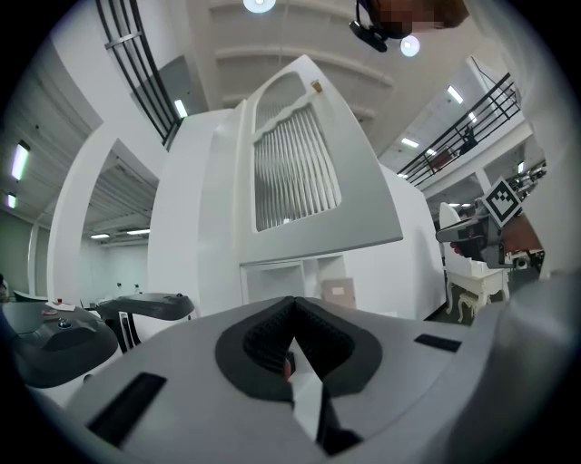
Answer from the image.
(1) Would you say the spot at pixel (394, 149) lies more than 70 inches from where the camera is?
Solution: yes
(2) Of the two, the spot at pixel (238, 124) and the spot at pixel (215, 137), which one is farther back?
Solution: The spot at pixel (215, 137), I'd say.
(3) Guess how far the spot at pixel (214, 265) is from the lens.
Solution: 13.1 inches or so.
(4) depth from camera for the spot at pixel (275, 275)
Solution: It's about 22.4 inches away.
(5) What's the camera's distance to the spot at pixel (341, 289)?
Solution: Looks like 38.4 inches.
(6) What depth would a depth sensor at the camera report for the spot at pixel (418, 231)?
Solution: Depth: 62.1 inches.
